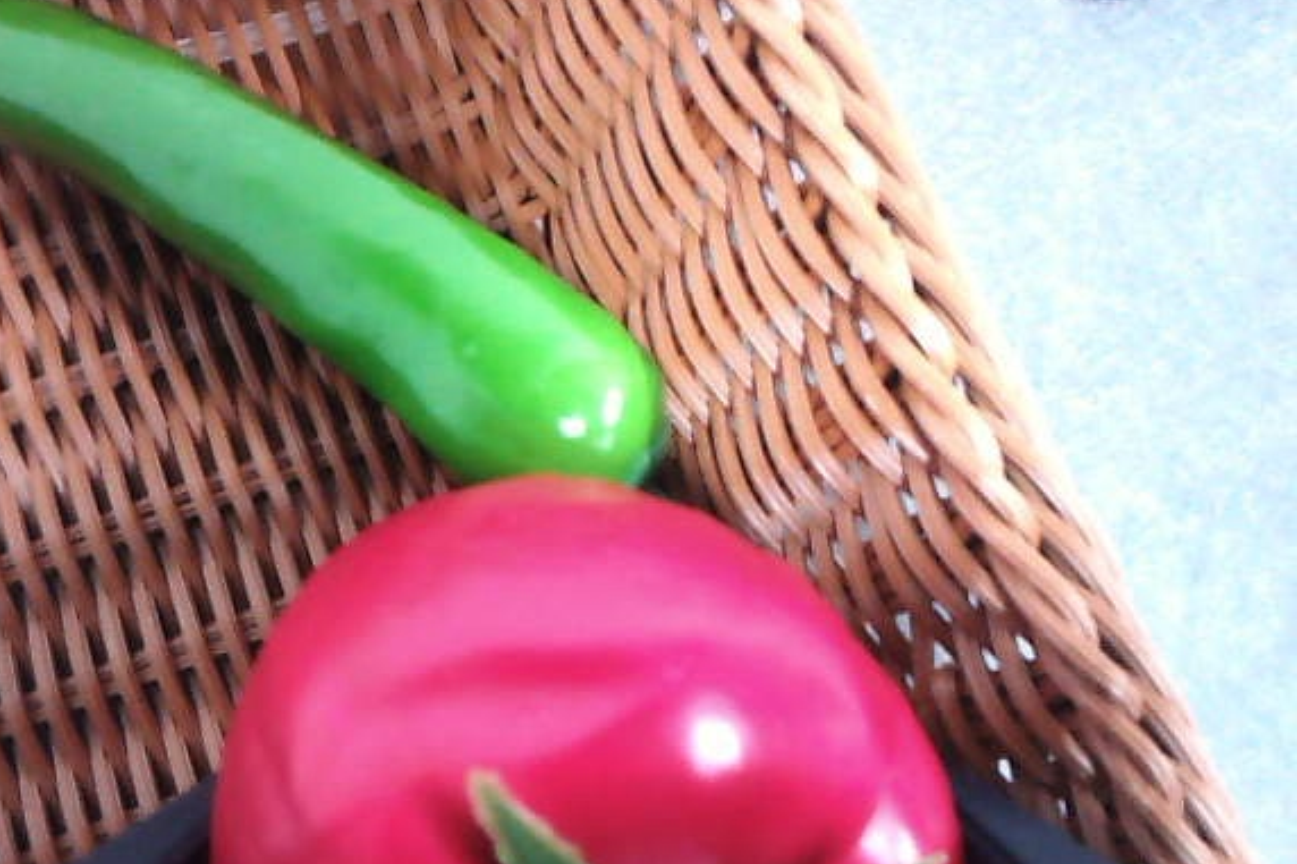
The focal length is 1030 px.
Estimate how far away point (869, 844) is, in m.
0.08
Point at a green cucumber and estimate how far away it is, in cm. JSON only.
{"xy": [277, 234], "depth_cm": 13.6}
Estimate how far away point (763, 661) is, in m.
0.08
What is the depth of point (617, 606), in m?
0.08
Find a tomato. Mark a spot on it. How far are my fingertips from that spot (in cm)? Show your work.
Where the fingertips would meet: pixel (596, 776), depth ≈ 12.3 cm
Tomato: pixel (583, 767), depth ≈ 7.6 cm
Forward = object depth − fingertip depth = 7.6 − 12.3 = -4.7 cm
Right of the fingertips ≈ -0.1 cm
Down from the fingertips ≈ -1.2 cm
Total distance = √(forward² + right² + down²) = √((-4.7)² + (-0.1)² + (-1.2)²) = 4.9 cm
